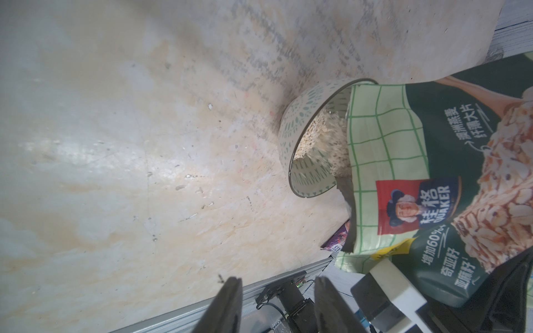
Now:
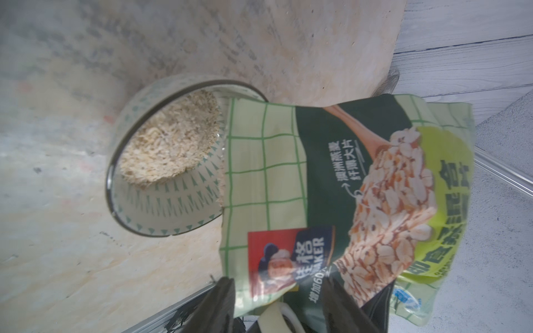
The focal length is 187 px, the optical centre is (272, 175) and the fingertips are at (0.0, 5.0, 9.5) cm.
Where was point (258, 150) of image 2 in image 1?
[374, 124]
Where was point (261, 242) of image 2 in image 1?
[388, 188]
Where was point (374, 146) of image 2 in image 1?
[501, 105]
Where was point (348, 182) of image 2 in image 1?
[471, 140]
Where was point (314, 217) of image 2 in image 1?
[436, 171]
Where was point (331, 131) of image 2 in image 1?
[445, 100]
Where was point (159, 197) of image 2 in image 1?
[295, 172]
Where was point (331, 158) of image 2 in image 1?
[449, 122]
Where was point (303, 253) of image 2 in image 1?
[428, 198]
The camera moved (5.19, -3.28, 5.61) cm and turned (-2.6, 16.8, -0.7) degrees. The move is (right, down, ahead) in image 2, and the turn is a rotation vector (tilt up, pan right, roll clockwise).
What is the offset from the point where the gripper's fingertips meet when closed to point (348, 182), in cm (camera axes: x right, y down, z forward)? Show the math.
Same point in image 1: (471, 140)
Lens distortion: small
Without the rotation = (471, 140) rotated by (2.6, -16.8, 0.7) degrees = (381, 141)
Disparity in y = 141 - 182 = -41 px
Pixels from centre = 141 - 175 = -34 px
Depth = (focal length · move down - pixels from centre · move ahead) / disparity = (187 · (-3.28) - (-34) · 5.61) / (-41) = (-613.36 - (-190.74)) / (-41) = -422.62 / (-41) = 10.3 cm
Right of the camera = (x - centre x) · depth / focal length = (348 - 272) · 10.3 / 187 = 4.2 cm
Down from the camera = (y - centre y) · depth / focal length = (182 - 175) · 10.3 / 187 = 0.4 cm
From the fingertips = (right, down, depth) - fingertips = (4.2, 0.4, 10.3) - (0.0, 5.0, 9.5) = (4.2, -4.6, 0.8) cm
Between the fingers? no
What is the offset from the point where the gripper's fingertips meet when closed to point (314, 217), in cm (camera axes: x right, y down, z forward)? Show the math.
Same point in image 1: (436, 171)
Lens distortion: small
Without the rotation = (436, 171) rotated by (2.6, -16.8, 0.7) degrees = (357, 165)
Disparity in y = 165 - 217 = -52 px
Pixels from centre = 165 - 175 = -10 px
Depth = (focal length · move down - pixels from centre · move ahead) / disparity = (187 · (-3.28) - (-10) · 5.61) / (-52) = (-613.36 - (-56.1)) / (-52) = -557.26 / (-52) = 10.7 cm
Right of the camera = (x - centre x) · depth / focal length = (314 - 272) · 10.7 / 187 = 2.4 cm
Down from the camera = (y - centre y) · depth / focal length = (217 - 175) · 10.7 / 187 = 2.4 cm
From the fingertips = (right, down, depth) - fingertips = (2.4, 2.4, 10.7) - (0.0, 5.0, 9.5) = (2.4, -2.6, 1.2) cm
Between the fingers? no
